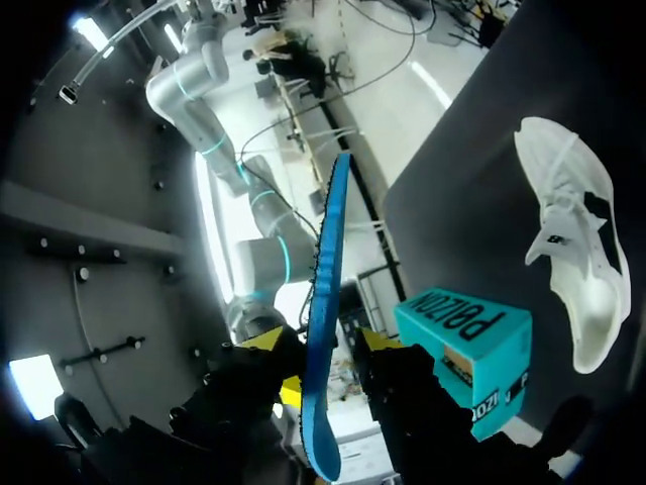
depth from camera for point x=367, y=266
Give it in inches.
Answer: Approximately 122.2 inches
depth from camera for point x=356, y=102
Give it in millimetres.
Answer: Approximately 2245 millimetres
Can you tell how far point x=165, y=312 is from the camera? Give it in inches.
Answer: Approximately 87.9 inches
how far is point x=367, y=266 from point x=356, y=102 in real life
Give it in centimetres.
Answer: Approximately 230.9 centimetres
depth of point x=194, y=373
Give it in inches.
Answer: Approximately 89.2 inches
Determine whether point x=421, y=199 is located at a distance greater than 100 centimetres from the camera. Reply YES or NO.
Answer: NO
